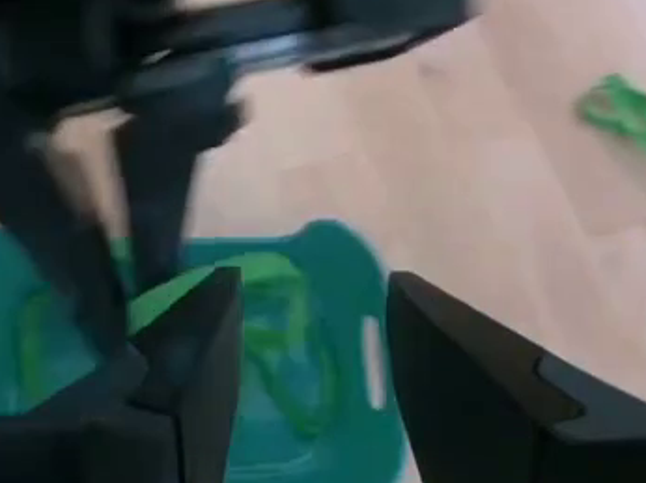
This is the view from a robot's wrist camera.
how far left-right is the teal basket located at (327,476) relative to the hand
(Unit: millimeters) Reply in plain English. Close to 13 millimeters right.
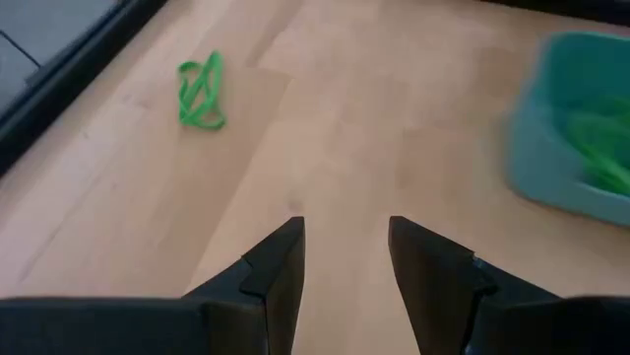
how far left-right is the teal basket located at (583,74) relative to the hand
(Unit: millimeters) Reply in plain English. Close to 170 millimeters right.
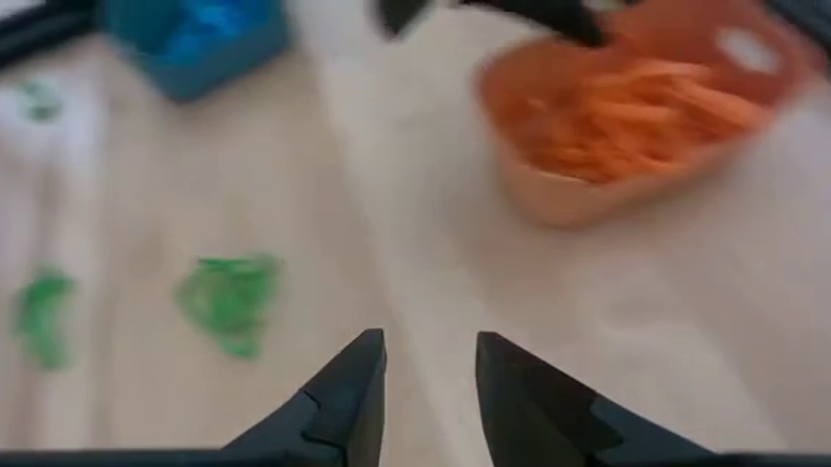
how far left-right is the blue basket located at (192,64) relative to the hand
(Unit: millimeters) Reply in plain English. Close to 175 millimeters left.
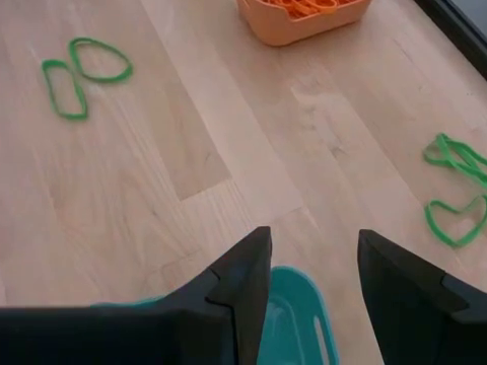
how far left-right is the teal basket located at (297,343) relative to the hand
(Unit: millimeters) Reply in plain English. Close to 3 millimeters left.
